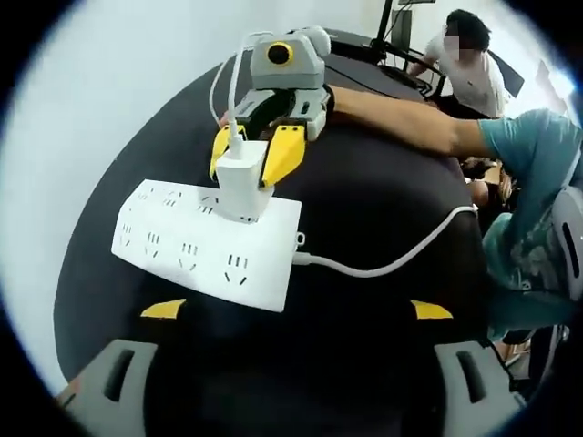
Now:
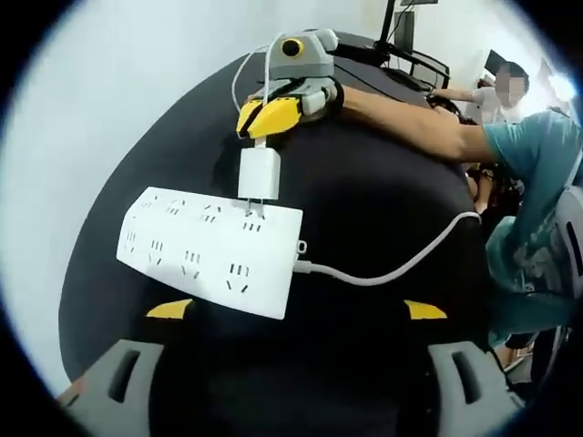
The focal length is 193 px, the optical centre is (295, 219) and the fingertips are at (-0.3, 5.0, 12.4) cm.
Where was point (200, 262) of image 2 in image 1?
[198, 254]
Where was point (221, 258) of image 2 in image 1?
[219, 249]
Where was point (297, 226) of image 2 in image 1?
[296, 217]
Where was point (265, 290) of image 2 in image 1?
[264, 282]
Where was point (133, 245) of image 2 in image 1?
[129, 238]
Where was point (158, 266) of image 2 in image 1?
[155, 259]
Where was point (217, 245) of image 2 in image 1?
[214, 237]
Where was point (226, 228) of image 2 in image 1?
[224, 219]
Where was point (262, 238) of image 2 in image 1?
[261, 230]
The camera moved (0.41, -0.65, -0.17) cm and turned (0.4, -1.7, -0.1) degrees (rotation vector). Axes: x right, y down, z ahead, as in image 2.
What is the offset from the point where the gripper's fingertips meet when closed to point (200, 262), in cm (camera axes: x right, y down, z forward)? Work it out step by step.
In image 1: (198, 254)
Lens distortion: small
Corrected for the turn = (198, 254) rotated by (-0.4, 1.7, 0.1) degrees = (205, 255)
Disparity in y = 255 − 262 = -7 px, too small to triangulate
Estimated depth ≈ 14.6 cm
Right of the camera ≈ -7.9 cm
Down from the camera ≈ 3.6 cm
From the fingertips = (right, down, depth) − fingertips = (-7.9, 3.6, 14.6) − (-0.3, 5.0, 12.4) = (-7.6, -1.4, 2.2) cm
Between the fingers? no
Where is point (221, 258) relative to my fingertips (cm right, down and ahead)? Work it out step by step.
In image 1: (219, 249)
Lens distortion: small
Corrected for the turn = (219, 249) rotated by (-0.4, 1.7, 0.1) degrees = (225, 250)
Disparity in y = 250 − 258 = -8 px, too small to triangulate
Estimated depth ≈ 14.8 cm
Right of the camera ≈ -6.0 cm
Down from the camera ≈ 3.2 cm
From the fingertips = (right, down, depth) − fingertips = (-6.0, 3.2, 14.8) − (-0.3, 5.0, 12.4) = (-5.7, -1.8, 2.4) cm
Between the fingers? no
